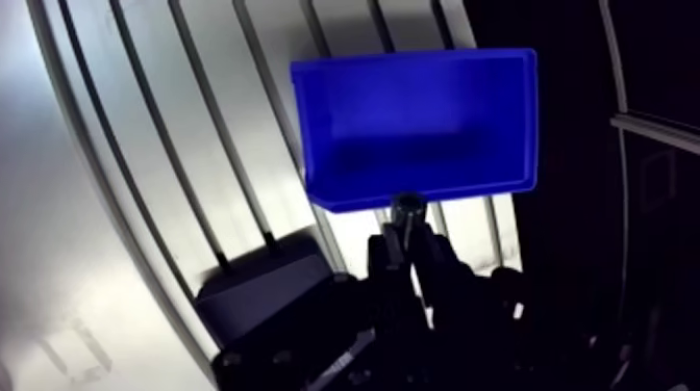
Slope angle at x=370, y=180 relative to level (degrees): 84
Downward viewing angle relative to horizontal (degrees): 71
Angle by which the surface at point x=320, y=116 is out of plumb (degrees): 29
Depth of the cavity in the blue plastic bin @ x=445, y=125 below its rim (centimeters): 7.3
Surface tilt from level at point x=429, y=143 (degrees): 3
